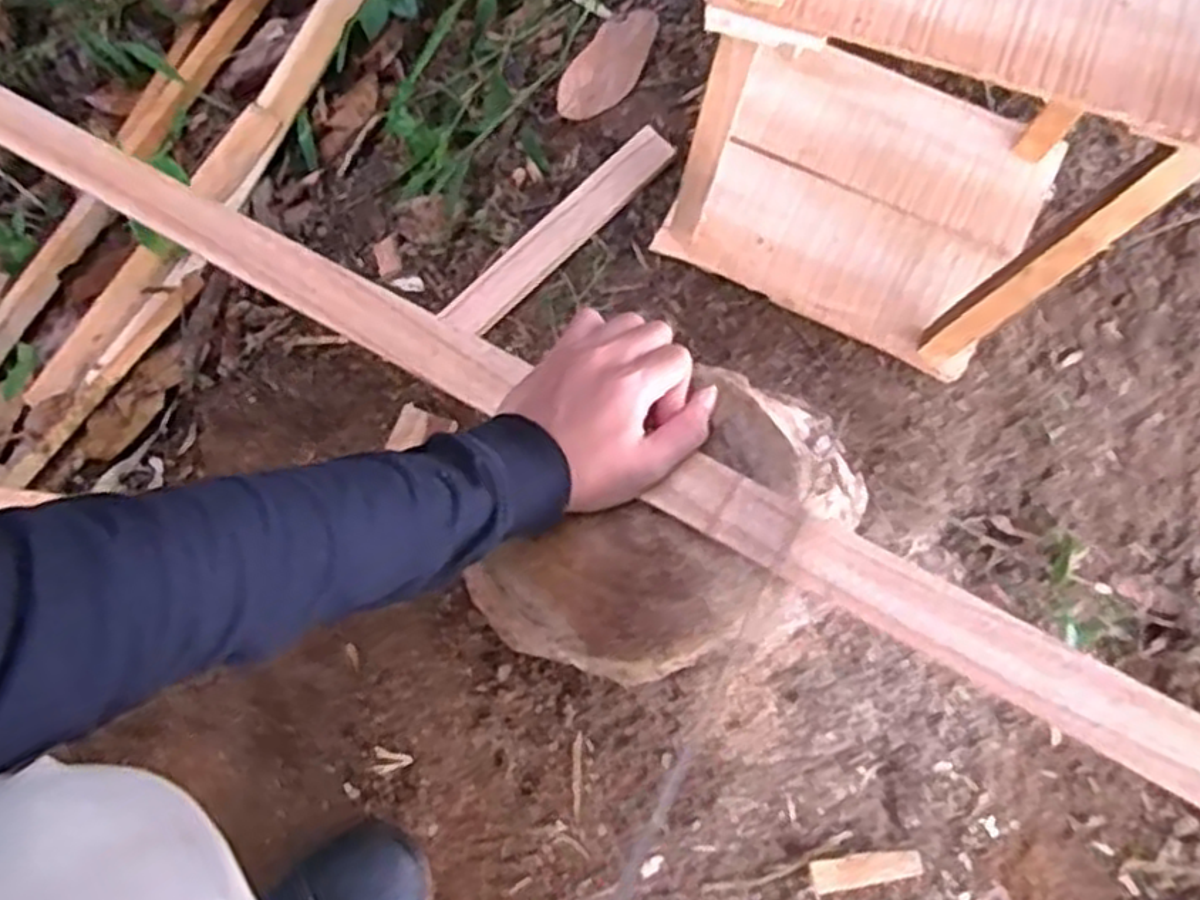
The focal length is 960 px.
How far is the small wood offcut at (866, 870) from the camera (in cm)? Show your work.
Edge pixels: (808, 880), (922, 861)
True span ≈ 7.7 cm
Apparent span = √((922 − 808)² + (880 − 861)²) = 116 px
Distance from the camera = focal length × true span / apparent span = 960 × 7.7 / 116 = 63.7 cm
